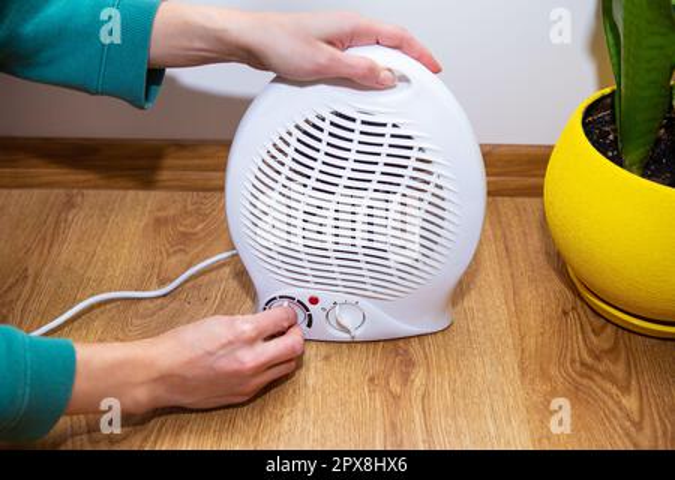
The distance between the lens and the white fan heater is 1.3m.
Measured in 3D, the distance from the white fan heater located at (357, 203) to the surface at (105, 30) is 0.3m.
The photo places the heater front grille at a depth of 1.3m.
